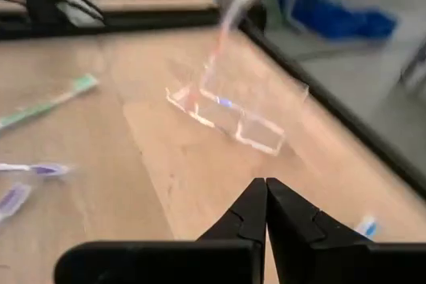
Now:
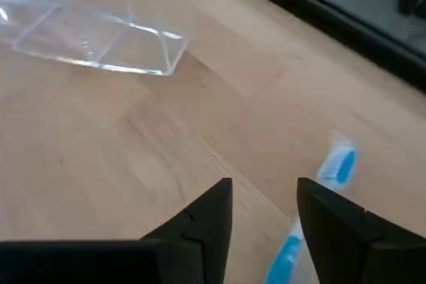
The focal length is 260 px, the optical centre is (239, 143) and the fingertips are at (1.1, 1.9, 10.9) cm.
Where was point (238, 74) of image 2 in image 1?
[315, 164]
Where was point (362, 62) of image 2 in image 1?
[389, 175]
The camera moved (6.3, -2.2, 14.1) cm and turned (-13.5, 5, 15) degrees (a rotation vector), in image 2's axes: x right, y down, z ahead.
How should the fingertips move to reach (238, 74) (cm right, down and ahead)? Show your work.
Same point in image 1: (315, 164)
Lens distortion: small
With the camera's turn undone = (315, 164) rotated by (13.5, -5, -15) degrees = (287, 86)
Parallax in x = 287 - 238 = 49 px
Pixels from centre = 287 - 239 = 48 px
Depth = (focal length · move right - pixels from centre · move ahead) / parallax = (260 · 6.3 - 48 · 14.1) / 49 = (1638 - 676.8) / 49 = 961.2 / 49 = 19.6 cm
Right of the camera = (x - centre x) · depth / focal length = (238 - 239) · 19.6 / 260 = -0.1 cm
Down from the camera = (y - centre y) · depth / focal length = (74 - 143) · 19.6 / 260 = -5.2 cm
Offset = (right, down, depth) - fingertips = (-0.1, -5.2, 19.6) - (1.1, 1.9, 10.9) = (-1.2, -7.1, 8.7) cm
Is that point where the fingertips would close? no
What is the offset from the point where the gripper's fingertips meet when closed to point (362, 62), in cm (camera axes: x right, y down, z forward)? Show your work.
Same point in image 1: (389, 175)
Lens distortion: small
With the camera's turn undone = (389, 175) rotated by (13.5, -5, -15) degrees = (358, 78)
Parallax in y = 78 - 62 = 16 px
Pixels from centre = 78 - 143 = -65 px
Depth = (focal length · move down - pixels from centre · move ahead) / parallax = (260 · (-2.2) - (-65) · 14.1) / 16 = (-572 - (-916.5)) / 16 = 344.5 / 16 = 21.5 cm
Right of the camera = (x - centre x) · depth / focal length = (362 - 239) · 21.5 / 260 = 10.2 cm
Down from the camera = (y - centre y) · depth / focal length = (62 - 143) · 21.5 / 260 = -6.7 cm
Offset = (right, down, depth) - fingertips = (10.2, -6.7, 21.5) - (1.1, 1.9, 10.9) = (9.1, -8.6, 10.6) cm
Is that point where the fingertips would close? no
